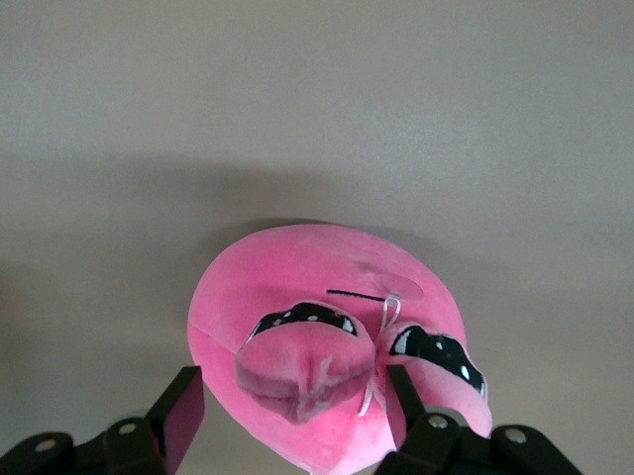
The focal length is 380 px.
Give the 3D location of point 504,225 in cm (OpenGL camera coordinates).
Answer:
(15.1, 1.1, -31.1)

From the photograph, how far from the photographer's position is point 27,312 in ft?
1.105

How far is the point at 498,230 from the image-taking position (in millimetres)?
312

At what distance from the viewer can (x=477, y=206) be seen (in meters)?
0.308

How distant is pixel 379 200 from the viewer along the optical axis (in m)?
0.310

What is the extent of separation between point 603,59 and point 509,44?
71 millimetres

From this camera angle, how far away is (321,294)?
0.196 meters

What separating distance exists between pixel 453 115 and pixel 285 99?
5.12 inches

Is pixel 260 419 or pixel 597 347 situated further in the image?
pixel 597 347

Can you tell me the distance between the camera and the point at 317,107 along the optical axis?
297mm

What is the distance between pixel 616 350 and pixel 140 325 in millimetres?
417

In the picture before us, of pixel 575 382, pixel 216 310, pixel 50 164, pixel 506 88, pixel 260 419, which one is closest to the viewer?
pixel 260 419

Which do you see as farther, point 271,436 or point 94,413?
point 94,413

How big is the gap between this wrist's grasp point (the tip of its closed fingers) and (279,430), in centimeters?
4.6

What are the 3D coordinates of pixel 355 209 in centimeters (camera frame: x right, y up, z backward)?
(2.9, 2.4, -31.1)

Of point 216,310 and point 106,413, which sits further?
point 106,413

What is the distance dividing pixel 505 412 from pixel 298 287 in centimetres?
26.5

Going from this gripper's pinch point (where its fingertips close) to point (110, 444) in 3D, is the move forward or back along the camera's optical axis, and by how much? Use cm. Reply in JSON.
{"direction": "back", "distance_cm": 6.2}

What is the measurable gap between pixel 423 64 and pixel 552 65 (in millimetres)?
97

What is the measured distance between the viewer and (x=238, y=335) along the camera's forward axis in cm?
20.0

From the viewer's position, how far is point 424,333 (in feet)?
0.562

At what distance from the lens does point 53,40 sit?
292mm

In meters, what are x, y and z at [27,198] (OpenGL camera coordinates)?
(-0.244, 0.034, -0.317)

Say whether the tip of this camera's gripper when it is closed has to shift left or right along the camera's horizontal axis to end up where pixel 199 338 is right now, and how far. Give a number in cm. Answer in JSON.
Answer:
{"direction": "left", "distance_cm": 5.9}

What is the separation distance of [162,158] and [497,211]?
273 millimetres

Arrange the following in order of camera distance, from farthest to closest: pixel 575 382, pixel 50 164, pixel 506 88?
pixel 575 382 → pixel 50 164 → pixel 506 88

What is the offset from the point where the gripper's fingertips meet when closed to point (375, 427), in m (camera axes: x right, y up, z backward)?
(0.038, -0.030, -0.018)
